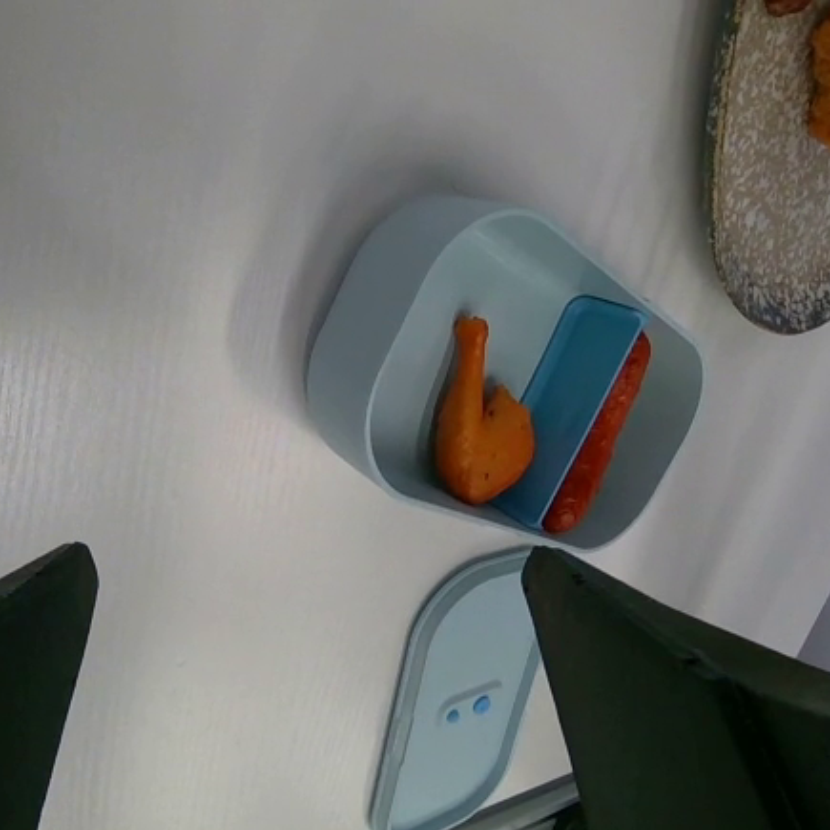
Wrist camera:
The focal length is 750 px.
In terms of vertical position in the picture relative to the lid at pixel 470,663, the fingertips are further up.
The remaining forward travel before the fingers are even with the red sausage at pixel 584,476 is 0.121 meters.
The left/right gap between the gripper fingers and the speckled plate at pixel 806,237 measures 0.255 meters to the right.
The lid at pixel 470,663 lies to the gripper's right.
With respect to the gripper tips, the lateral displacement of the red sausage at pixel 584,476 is 0.113 meters to the right.
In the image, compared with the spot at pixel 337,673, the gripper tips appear higher.
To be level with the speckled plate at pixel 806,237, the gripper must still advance 0.263 meters.
